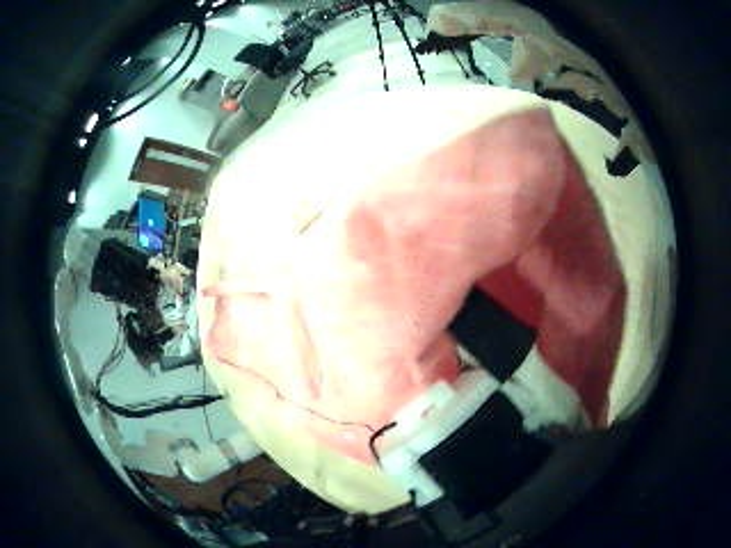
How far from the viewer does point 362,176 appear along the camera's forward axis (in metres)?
0.151

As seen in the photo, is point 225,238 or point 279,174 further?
point 225,238

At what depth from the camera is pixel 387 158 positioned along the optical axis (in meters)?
0.139

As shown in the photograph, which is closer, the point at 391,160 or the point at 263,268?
the point at 391,160

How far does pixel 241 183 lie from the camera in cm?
29.8

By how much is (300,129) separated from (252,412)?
56.3 cm

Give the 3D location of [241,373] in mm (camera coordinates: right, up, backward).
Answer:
(-251, -219, -279)

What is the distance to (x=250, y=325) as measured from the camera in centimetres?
24.4

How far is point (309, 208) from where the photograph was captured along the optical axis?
183mm

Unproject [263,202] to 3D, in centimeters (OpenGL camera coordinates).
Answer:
(-15.0, 10.5, -23.6)

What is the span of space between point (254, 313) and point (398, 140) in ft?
0.959

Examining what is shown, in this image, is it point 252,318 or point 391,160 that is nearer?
point 391,160

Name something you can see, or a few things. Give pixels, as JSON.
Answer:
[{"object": "shirt", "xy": [412, 252]}]

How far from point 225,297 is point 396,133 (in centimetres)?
40.2

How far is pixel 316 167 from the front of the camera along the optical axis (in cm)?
18.2

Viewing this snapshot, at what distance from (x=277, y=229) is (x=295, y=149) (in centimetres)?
12.1

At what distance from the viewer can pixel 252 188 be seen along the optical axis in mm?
264

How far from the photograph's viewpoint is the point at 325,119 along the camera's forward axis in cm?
18.3
